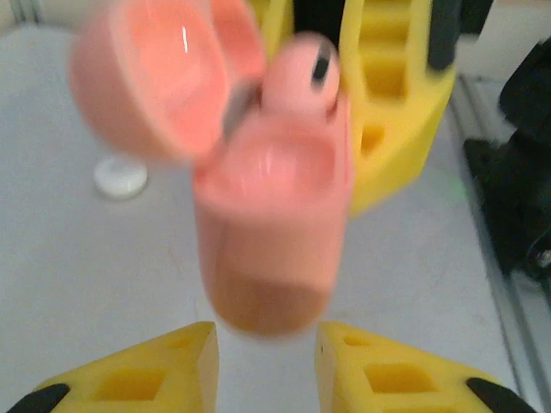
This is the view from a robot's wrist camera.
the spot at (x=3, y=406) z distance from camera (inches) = 8.9
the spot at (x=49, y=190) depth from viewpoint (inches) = 14.2
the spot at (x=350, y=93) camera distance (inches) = 3.3
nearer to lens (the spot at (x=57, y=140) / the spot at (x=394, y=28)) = spot at (x=394, y=28)
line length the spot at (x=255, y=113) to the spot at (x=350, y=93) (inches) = 1.0
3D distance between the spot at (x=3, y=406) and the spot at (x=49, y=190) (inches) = 7.8
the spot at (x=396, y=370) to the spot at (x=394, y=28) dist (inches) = 2.9
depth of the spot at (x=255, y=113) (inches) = 2.8
